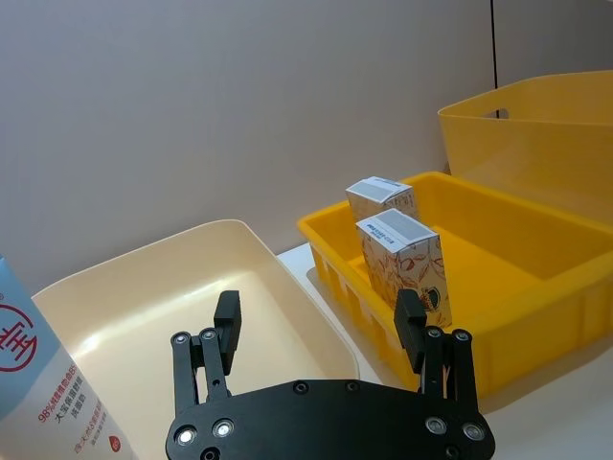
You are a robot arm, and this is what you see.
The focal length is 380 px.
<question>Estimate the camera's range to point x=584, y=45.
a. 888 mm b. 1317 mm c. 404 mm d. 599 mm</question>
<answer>d</answer>
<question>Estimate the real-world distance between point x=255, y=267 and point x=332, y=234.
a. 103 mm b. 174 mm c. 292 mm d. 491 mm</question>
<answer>a</answer>
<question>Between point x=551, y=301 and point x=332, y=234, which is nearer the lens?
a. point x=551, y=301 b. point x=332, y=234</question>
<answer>a</answer>
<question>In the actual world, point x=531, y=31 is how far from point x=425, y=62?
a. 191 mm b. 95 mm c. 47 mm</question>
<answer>a</answer>
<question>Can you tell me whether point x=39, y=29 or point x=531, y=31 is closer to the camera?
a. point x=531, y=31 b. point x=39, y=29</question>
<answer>b</answer>
